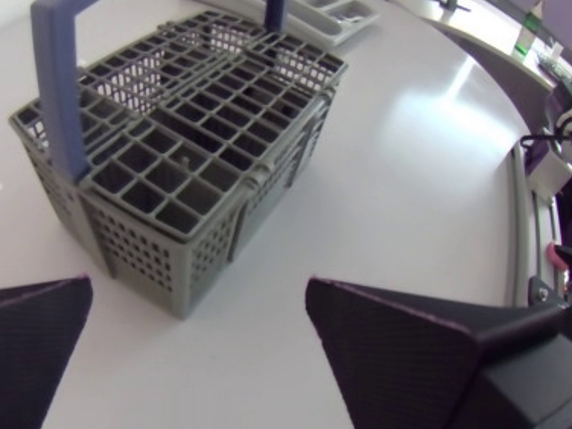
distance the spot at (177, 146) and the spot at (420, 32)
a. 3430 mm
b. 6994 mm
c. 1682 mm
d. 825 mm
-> d
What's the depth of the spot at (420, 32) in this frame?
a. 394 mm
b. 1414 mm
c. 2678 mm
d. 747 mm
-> d
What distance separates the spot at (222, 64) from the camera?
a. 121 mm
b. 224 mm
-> b
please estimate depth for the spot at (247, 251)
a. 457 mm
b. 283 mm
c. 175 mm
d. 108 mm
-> b
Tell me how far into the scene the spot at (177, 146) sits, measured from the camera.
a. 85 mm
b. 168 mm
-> b
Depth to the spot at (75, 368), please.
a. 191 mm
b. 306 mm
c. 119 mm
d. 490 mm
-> a
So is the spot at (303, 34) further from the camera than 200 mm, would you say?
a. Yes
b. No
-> a
